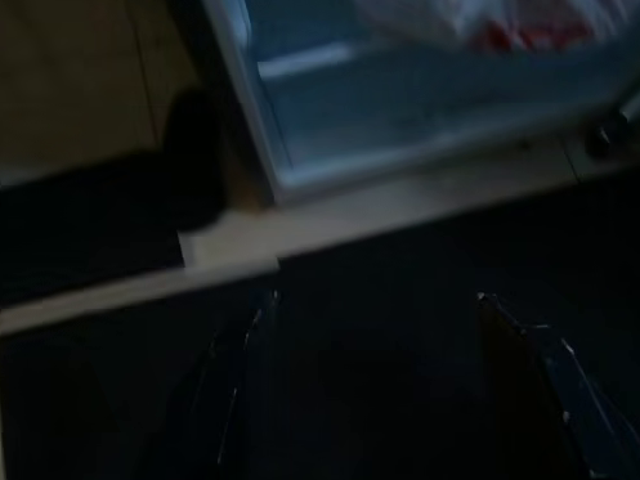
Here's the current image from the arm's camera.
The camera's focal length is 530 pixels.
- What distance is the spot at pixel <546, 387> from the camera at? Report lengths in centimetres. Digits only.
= 7.7
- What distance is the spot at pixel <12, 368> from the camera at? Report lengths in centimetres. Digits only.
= 70.9
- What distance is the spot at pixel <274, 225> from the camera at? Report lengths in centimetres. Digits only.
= 74.7
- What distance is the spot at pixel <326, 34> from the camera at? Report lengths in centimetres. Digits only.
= 47.9
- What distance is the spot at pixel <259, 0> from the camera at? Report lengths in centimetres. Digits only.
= 50.0
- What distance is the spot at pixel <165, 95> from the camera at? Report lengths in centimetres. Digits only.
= 81.3
